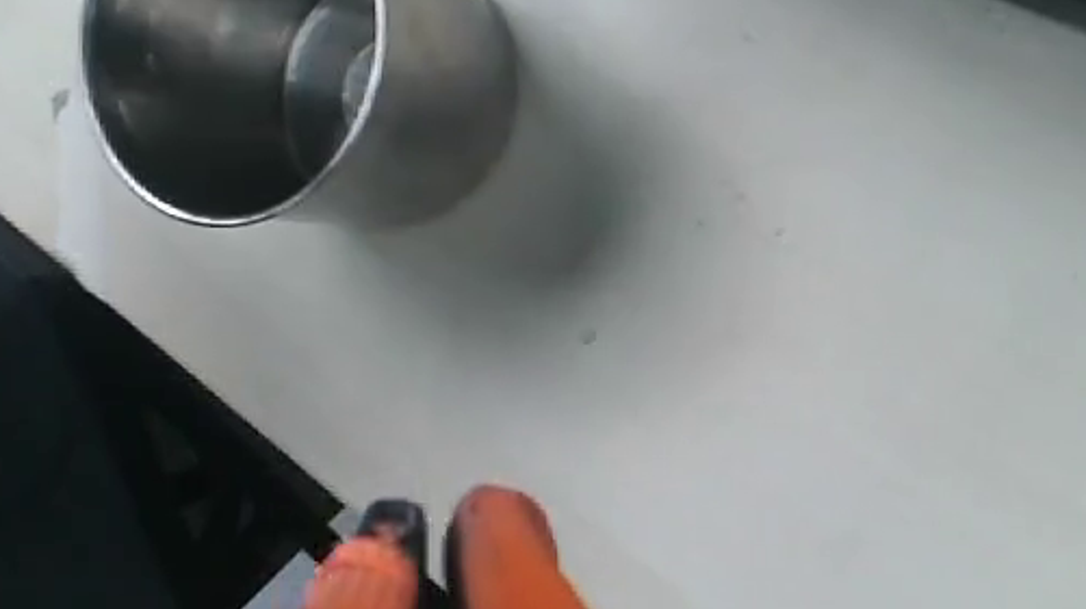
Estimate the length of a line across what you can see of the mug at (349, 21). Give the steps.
Actual size: about 11.0 cm
Edge pixels: (83, 21), (506, 21)
Size in pixels = 506 - 83 = 423 px
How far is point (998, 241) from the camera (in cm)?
24.3
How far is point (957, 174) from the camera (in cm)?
24.7
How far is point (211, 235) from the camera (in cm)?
34.5
